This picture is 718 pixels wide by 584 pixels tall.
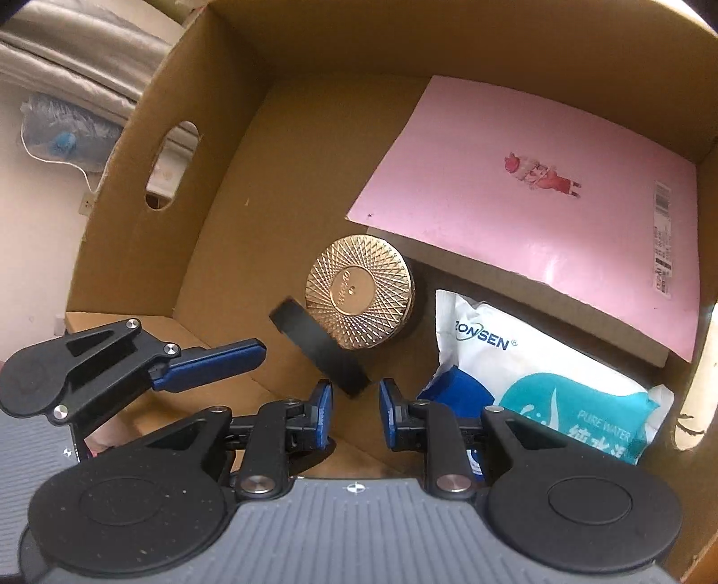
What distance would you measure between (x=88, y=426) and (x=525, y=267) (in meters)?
0.198

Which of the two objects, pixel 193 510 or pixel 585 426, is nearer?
pixel 193 510

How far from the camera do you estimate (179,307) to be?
288 mm

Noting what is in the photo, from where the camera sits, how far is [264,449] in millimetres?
72

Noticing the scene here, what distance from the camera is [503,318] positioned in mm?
125

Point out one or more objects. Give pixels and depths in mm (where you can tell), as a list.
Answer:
- white-and-teal wipes pack (538, 368): 111 mm
- roll (321, 351)
- pink booklet (538, 189): 141 mm

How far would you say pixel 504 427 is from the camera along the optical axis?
83 millimetres

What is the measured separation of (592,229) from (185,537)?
183 mm

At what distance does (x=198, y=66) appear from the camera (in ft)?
0.629

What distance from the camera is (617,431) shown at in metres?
0.091

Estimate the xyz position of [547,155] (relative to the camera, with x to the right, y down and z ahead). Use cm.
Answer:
(10.0, -8.0, 14.0)

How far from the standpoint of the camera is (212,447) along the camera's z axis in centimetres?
7.2

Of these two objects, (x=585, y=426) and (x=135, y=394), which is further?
(x=135, y=394)

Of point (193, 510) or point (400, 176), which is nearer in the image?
point (193, 510)

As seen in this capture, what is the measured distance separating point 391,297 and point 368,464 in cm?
10.3

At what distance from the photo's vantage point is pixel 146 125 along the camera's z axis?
18.8 cm

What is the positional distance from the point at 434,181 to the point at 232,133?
0.201 metres

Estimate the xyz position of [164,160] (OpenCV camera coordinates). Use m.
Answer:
(-0.154, -0.118, 0.217)
